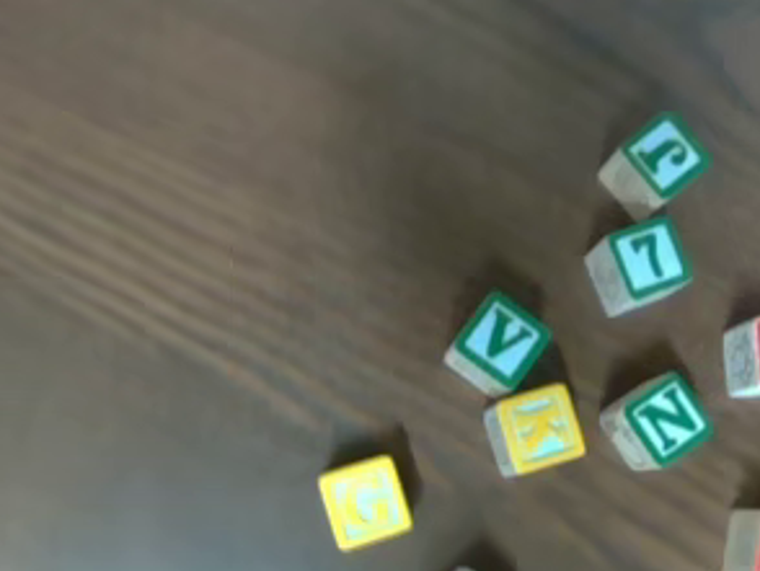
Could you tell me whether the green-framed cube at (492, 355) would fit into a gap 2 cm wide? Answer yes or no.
No
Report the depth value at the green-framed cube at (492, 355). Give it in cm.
33.8
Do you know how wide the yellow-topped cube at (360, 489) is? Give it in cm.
2.9
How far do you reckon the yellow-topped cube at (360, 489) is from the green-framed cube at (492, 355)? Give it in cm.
7.5
